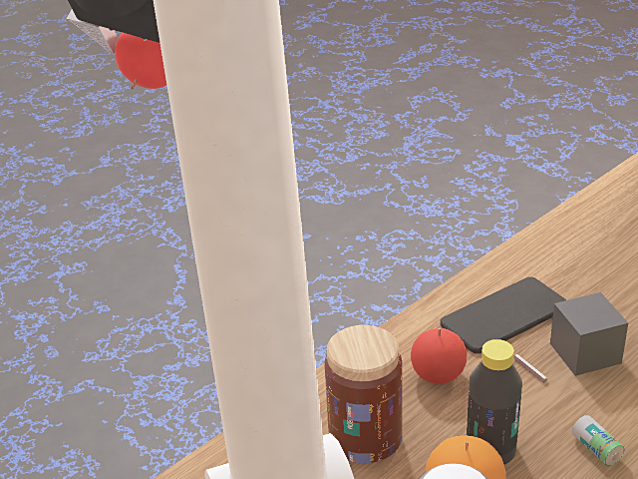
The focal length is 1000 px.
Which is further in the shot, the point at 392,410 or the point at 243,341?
the point at 392,410

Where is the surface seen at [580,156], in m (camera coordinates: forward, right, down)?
(2.815, 0.745, -0.237)

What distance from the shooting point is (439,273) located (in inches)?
93.98

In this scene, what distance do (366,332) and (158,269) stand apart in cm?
153.4

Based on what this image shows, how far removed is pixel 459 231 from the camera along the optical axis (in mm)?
2534

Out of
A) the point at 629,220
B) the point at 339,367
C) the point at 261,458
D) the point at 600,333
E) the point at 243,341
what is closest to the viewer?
the point at 243,341

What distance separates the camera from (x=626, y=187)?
1.426 m

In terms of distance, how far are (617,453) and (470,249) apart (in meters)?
1.490

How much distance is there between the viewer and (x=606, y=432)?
100.0 cm

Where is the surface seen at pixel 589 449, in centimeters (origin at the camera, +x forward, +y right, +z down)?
(100.4, 27.5, 21.3)

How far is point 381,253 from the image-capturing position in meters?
2.467

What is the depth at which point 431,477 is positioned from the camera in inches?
32.94

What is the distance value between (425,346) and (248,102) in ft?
1.834

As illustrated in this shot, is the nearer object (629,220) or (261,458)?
(261,458)

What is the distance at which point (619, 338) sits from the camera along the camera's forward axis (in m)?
1.095

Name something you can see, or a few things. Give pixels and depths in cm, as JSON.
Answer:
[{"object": "phone", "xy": [502, 313], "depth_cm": 119.0}, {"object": "battery", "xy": [598, 440], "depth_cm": 99.3}, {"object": "block", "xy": [588, 333], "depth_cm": 107.5}, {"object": "bottle", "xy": [495, 399], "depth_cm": 95.1}]

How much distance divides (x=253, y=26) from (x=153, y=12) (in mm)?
315

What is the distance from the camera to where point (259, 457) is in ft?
2.324
